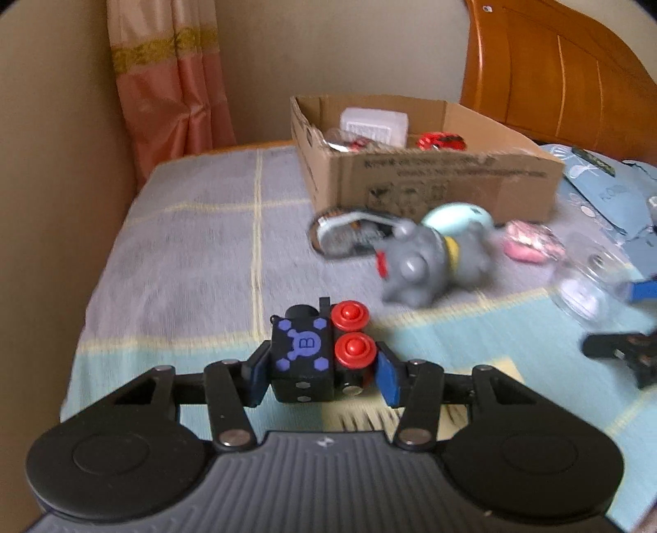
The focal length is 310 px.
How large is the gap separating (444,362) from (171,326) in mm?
164

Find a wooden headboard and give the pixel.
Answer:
(554, 70)

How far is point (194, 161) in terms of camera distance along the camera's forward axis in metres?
0.350

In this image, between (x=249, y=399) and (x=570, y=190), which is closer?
(x=249, y=399)

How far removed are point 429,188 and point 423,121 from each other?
27.2cm

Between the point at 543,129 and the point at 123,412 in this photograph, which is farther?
the point at 543,129

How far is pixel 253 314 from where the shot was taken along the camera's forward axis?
18.3cm

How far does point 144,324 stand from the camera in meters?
0.167

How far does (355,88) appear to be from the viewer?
78.8 centimetres

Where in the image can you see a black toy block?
(318,353)

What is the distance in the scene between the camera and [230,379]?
3.37 inches

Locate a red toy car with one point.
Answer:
(442, 142)

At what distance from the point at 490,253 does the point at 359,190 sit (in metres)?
0.128

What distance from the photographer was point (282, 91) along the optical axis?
0.766 m

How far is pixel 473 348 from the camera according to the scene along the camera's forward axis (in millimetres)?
165

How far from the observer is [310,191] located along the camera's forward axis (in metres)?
0.268

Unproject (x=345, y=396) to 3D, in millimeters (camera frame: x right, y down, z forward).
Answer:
(10, 62, 146)

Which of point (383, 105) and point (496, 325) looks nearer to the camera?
point (496, 325)

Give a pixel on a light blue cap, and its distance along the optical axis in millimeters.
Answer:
[460, 217], 187 millimeters

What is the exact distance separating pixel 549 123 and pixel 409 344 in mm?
1006

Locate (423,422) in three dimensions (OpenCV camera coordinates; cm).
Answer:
(2.3, 3.5, 6.4)

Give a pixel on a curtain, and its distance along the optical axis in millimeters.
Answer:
[173, 82], 445 millimeters

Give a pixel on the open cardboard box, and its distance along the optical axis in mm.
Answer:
(431,181), 206 mm
